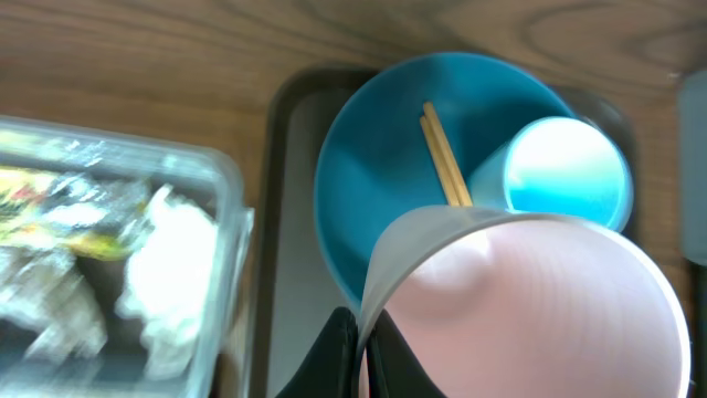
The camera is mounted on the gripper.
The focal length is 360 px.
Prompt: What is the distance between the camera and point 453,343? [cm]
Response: That's 14.6cm.

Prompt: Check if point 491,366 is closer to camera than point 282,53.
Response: yep

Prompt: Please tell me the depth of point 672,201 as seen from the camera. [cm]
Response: It's about 30.9cm away.

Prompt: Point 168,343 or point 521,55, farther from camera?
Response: Farther: point 521,55

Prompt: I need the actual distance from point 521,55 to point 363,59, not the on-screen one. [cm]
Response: roughly 14.0cm

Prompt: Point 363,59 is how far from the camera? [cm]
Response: Roughly 29.2cm.

